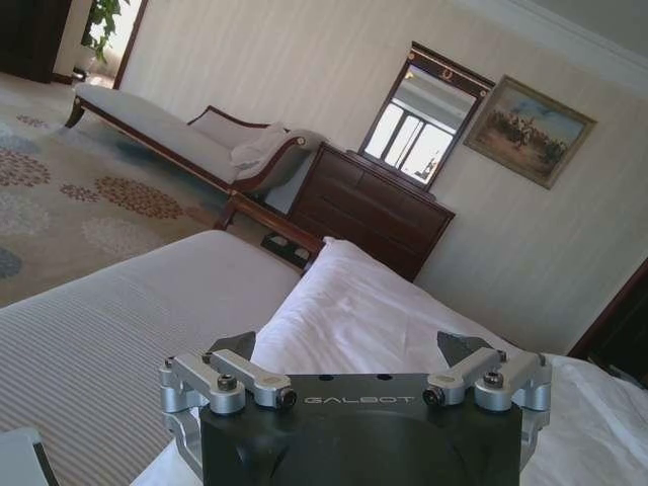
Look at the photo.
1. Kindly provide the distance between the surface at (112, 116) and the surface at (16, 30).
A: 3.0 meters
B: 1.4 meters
B
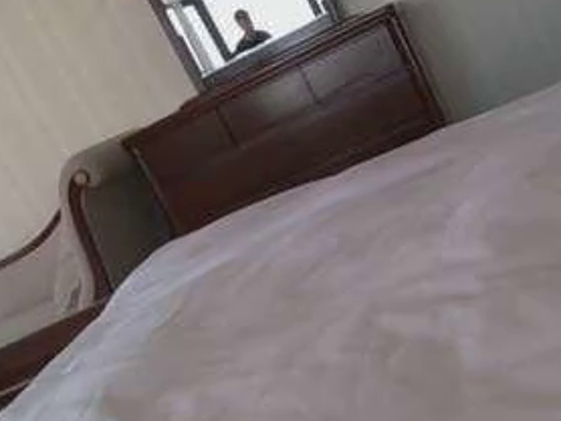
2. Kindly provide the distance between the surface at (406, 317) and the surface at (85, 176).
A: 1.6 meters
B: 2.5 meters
B
